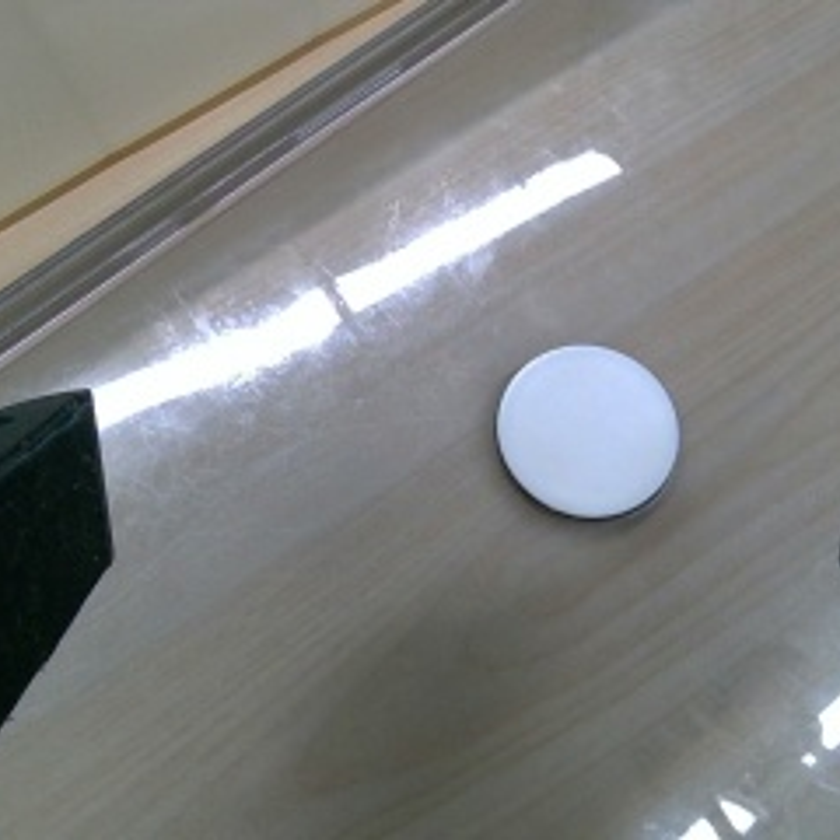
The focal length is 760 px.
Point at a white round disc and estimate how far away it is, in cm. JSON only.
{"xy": [586, 421], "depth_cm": 15.0}
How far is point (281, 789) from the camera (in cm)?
13.6
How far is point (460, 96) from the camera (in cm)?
18.2
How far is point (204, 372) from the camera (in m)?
0.161
